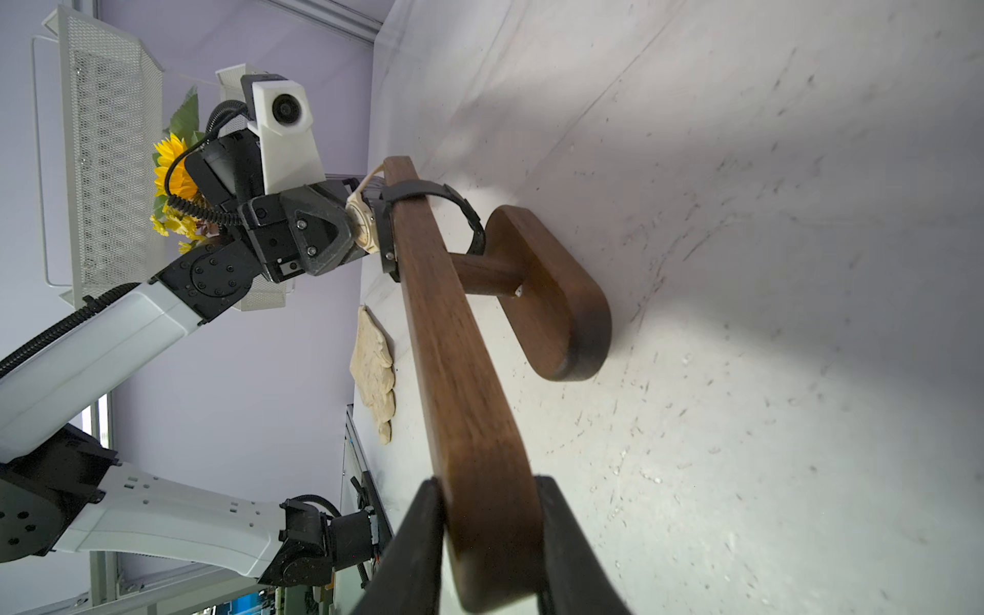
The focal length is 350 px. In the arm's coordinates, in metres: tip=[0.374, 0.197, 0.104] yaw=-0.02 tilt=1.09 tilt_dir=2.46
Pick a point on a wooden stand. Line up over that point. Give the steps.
Wooden stand: at (551, 300)
Spot straight below the gripper: (674, 445)
Gap right in the picture ≈ -0.046 m
Gap up in the picture ≈ 0.061 m
Picture right, in the arm's axes = (cos(yaw), sin(yaw)) = (cos(-0.02), sin(-0.02)) = (1.000, -0.020)
Picture up, in the arm's axes = (-sin(yaw), cos(yaw)) = (0.020, 1.000)
Move = gap right × picture right + gap up × picture up = -0.046 × (1.000, -0.020) + 0.061 × (0.020, 1.000) = (-0.045, 0.062) m
Goal = tip + move = (0.374, 0.197) + (-0.045, 0.062) = (0.329, 0.259) m
Distance to move = √((-0.045)² + 0.062²) = 0.077 m
Lined up before the move (within 0.02 m)? 0.077 ≥ 0.02, so no
